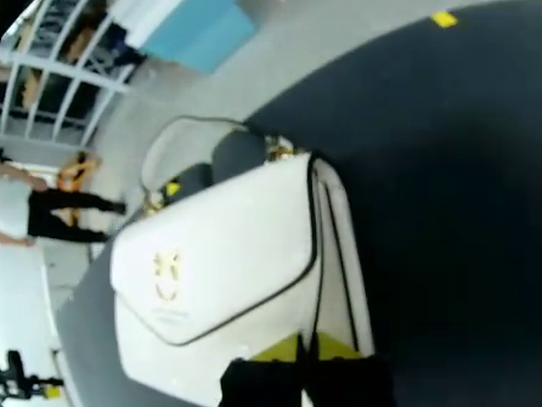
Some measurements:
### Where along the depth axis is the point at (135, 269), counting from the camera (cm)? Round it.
19 cm

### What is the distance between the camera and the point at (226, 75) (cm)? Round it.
148 cm

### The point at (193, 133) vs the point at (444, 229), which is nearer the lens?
The point at (444, 229)

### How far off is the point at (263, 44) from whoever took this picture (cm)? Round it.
137 cm

